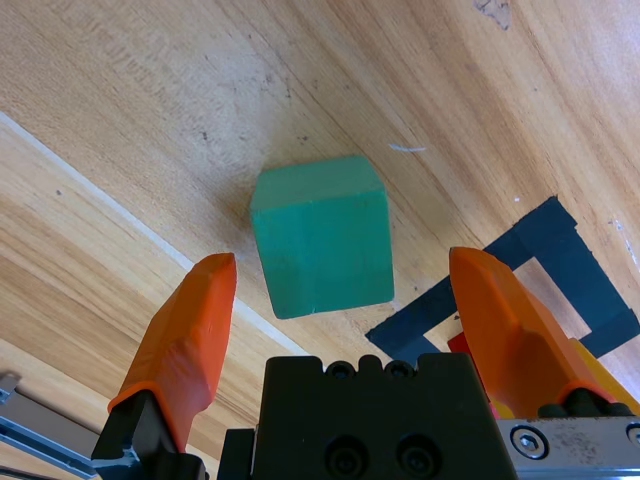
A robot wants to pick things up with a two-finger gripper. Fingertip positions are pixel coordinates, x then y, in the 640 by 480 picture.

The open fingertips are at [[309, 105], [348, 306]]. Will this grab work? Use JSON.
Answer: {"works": true}

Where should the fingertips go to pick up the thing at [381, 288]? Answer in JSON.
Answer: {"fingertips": [[237, 234], [404, 206]]}

